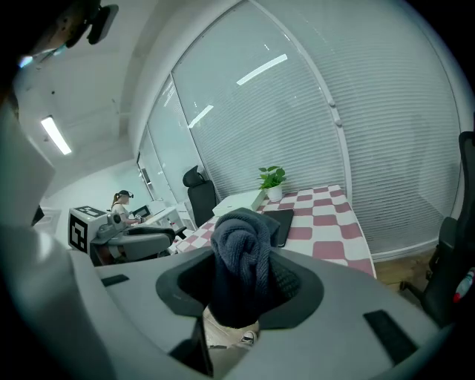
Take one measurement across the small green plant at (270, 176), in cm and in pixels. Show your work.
Physical size ≈ 15.7 cm
Edge pixels: (258, 178), (284, 175)
Size in pixels = sqrt((284 - 258)^2 + (178 - 175)^2) = 26 px
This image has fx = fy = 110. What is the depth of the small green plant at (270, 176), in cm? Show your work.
Distance = focal length * physical size / size in pixels = 110 * 15.7 / 26 = 66.4 cm
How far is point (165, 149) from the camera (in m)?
1.427
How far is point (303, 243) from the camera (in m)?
0.302
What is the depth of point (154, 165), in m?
1.894
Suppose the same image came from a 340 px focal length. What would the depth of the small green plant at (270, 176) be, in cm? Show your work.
Distance = focal length * physical size / size in pixels = 340 * 15.7 / 26 = 205.3 cm
